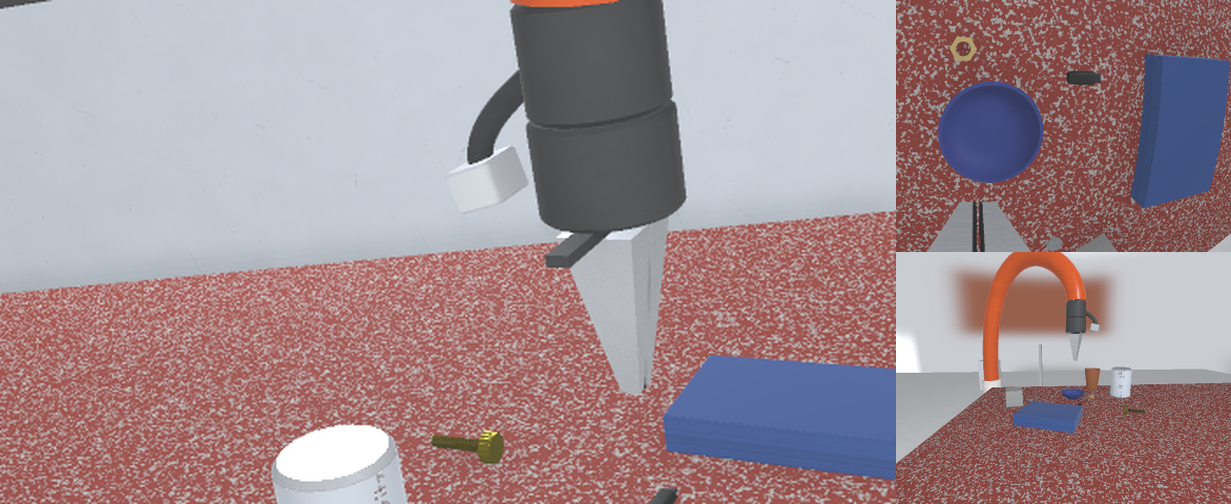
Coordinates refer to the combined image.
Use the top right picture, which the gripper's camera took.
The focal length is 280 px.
Q1. Is the separation between the coin located at 1053,244 and the camera under 40 centimetres? (yes/no)
A1. yes

Q2. Depth of the plug located at 1083,77 from the viewer?
A2. 25.5 centimetres

Q3. I'm trying to tell which is farther from the camera, the box located at 1179,127 or the bowl located at 990,132.
A3. the box

Q4. What's the 3D distance the bowl located at 990,132 to the nut located at 954,49?
A4. 7.9 centimetres

Q5. Work out which of pixel 1211,95 and the nut located at 954,49 is closer to the camera.
A5. the nut located at 954,49

Q6. How far away does pixel 959,52 sit from the point where this was shot?
A6. 21.9 centimetres

